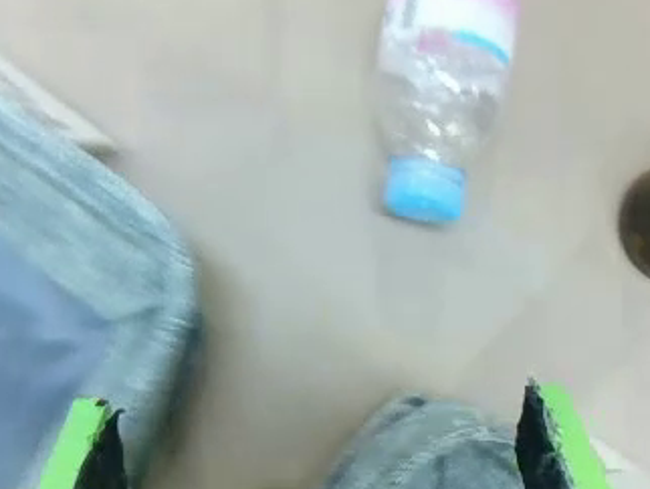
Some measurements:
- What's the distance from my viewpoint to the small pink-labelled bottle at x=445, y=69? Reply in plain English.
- The distance from the camera to the small pink-labelled bottle at x=445, y=69 is 278 millimeters.
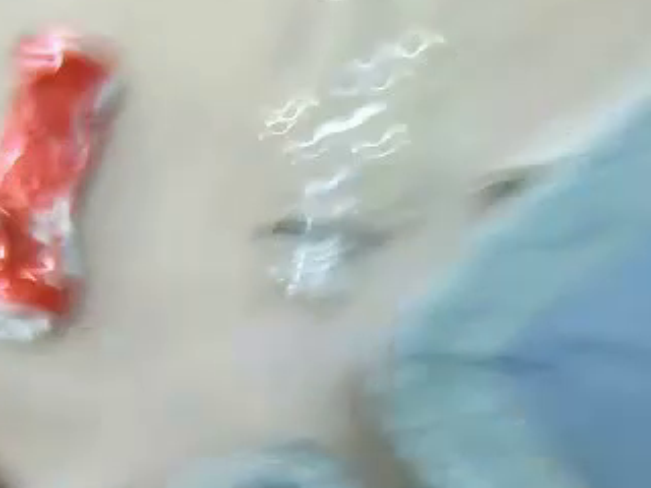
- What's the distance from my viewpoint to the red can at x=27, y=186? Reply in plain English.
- The distance from the camera to the red can at x=27, y=186 is 286 millimeters.
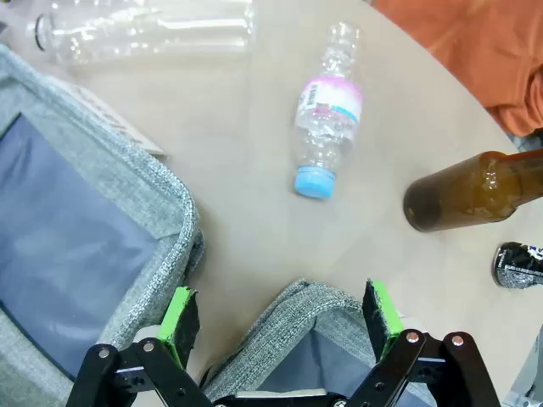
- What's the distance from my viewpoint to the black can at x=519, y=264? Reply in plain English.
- The distance from the camera to the black can at x=519, y=264 is 261 millimeters.
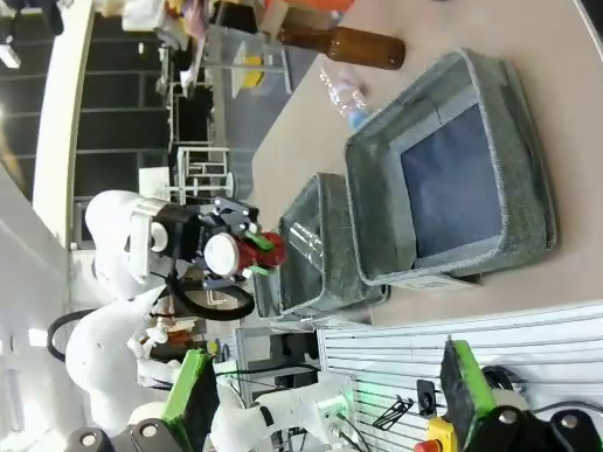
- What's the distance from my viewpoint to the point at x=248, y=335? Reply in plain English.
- The distance from the camera to the point at x=248, y=335 is 2565 millimeters.
